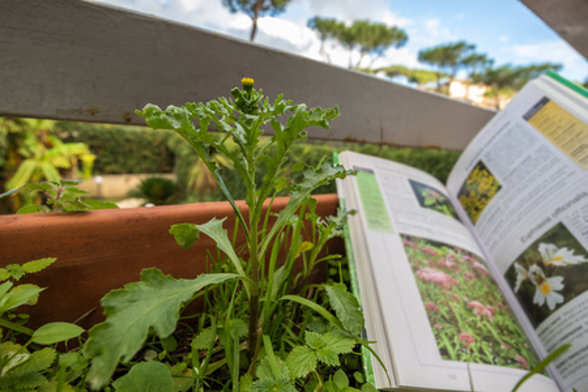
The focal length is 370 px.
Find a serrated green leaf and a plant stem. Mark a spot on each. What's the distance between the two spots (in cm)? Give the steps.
Serrated green leaf: pixel (303, 195), depth ≈ 32.6 cm
Plant stem: pixel (254, 264), depth ≈ 33.9 cm
Gap across the image ≈ 7.7 cm
Depth gap = 33.9 - 32.6 = 1.3 cm
Distance = sqrt(gap across the image^2 + depth gap^2) = sqrt(7.7^2 + 1.3^2) = 7.8 cm
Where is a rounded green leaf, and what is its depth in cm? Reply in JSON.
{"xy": [56, 333], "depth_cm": 29.6}
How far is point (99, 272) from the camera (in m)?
0.388
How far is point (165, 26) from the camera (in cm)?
46.8
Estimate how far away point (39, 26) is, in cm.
39.3
